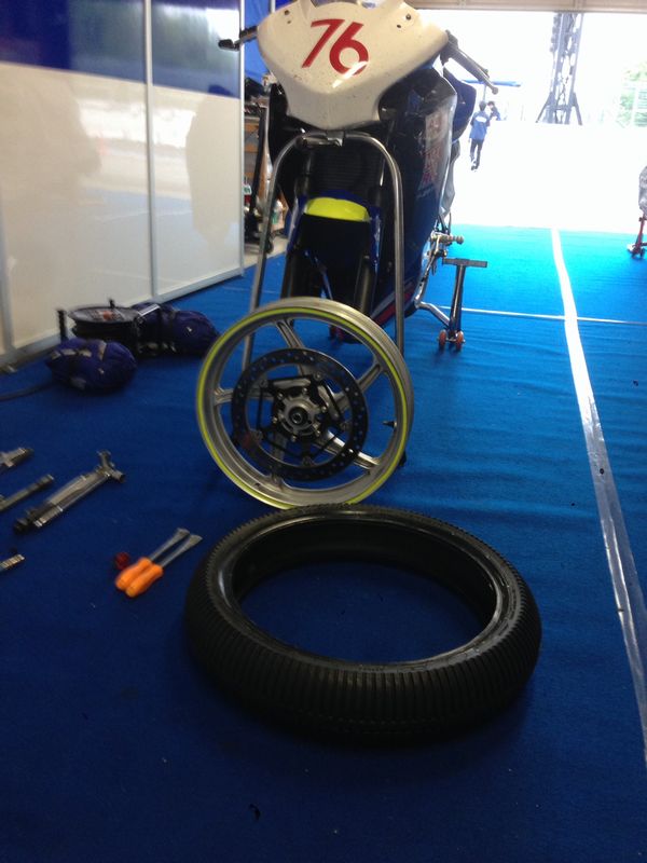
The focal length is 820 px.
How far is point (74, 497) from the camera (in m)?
1.755
